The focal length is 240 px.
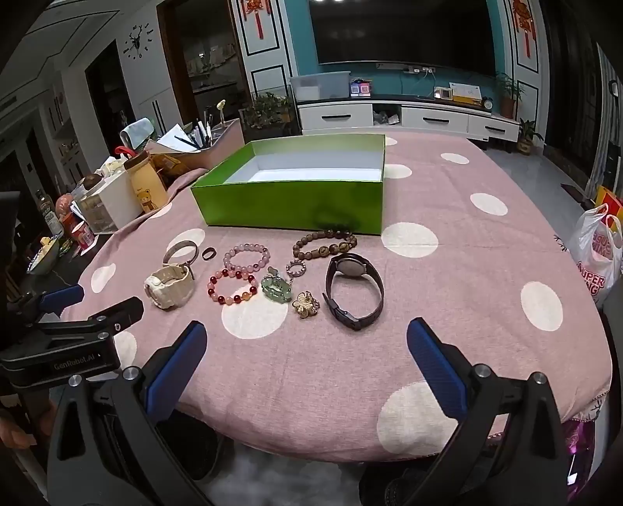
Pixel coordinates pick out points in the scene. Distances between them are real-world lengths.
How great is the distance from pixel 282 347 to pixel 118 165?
2.495 ft

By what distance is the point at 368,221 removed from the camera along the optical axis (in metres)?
0.28

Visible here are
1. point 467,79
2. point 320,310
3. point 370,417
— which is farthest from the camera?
point 467,79

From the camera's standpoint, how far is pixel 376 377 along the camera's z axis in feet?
0.54

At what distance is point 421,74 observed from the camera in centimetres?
149.6

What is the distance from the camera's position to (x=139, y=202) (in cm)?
44.5

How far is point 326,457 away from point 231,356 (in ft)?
0.40

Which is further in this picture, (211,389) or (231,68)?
(231,68)

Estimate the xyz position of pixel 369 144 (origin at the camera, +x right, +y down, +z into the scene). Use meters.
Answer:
(0.111, -0.198, 0.397)

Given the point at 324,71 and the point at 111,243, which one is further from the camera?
the point at 324,71

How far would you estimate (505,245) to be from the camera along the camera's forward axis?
23.9 centimetres

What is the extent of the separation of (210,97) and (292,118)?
183.0 centimetres

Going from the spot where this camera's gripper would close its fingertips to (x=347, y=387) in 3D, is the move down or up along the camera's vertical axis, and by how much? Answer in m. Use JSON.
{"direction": "down", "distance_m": 0.068}

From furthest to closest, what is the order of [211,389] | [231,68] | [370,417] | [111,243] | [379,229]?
[231,68] > [111,243] > [379,229] > [211,389] > [370,417]

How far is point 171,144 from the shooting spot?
1.607 ft

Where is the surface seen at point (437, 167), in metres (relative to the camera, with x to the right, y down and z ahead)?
(0.261, -0.172, 0.415)

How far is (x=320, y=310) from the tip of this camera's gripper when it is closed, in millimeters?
97

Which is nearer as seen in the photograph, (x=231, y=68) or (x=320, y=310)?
(x=320, y=310)

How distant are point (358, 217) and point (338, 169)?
20.4cm

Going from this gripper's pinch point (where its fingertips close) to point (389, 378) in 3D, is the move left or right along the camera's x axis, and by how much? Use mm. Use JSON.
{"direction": "right", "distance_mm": 62}

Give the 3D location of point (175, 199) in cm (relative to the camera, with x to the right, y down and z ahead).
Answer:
(-30.8, -12.3, 48.4)

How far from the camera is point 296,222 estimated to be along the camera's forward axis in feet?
1.03

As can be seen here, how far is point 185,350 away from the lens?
86 millimetres

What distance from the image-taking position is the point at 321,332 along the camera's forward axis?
207 mm

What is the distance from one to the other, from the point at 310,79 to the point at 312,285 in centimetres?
190.2

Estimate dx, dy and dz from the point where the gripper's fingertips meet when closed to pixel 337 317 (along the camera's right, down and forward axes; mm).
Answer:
(25, 21, 79)

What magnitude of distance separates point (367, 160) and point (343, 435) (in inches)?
16.79
